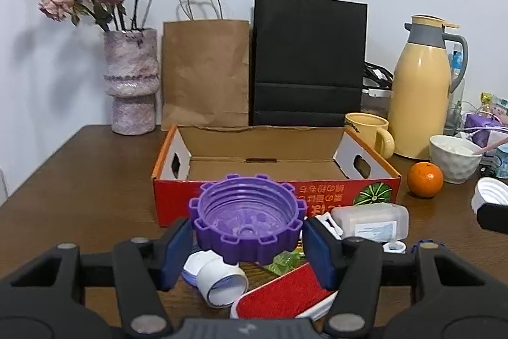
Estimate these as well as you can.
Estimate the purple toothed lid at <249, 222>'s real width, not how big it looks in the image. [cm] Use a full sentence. In reality, the purple toothed lid at <249, 222> is 5.0 cm wide.
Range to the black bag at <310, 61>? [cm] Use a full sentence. The black bag at <310, 61> is at a depth of 73.6 cm.
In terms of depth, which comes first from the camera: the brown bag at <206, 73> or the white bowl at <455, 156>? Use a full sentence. Between the white bowl at <455, 156> and the brown bag at <206, 73>, the nearer to the camera turns out to be the white bowl.
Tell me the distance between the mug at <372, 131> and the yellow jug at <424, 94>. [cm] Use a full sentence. The estimated distance from the yellow jug at <424, 94> to the mug at <372, 131> is 14.5 cm.
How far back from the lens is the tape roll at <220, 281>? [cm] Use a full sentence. The tape roll at <220, 281> is at a depth of 29.4 cm.
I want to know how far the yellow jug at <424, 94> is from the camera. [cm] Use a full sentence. The distance from the camera to the yellow jug at <424, 94> is 64.6 cm.
